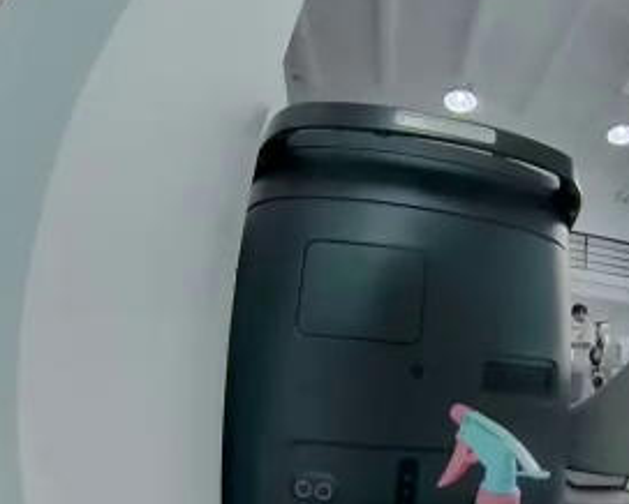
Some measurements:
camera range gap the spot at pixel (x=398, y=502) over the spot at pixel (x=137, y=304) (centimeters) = 9
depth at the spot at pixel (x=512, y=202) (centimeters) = 45
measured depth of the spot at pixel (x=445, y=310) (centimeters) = 40
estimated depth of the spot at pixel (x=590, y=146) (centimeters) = 508
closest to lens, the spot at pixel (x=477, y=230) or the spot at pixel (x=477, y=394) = spot at pixel (x=477, y=394)
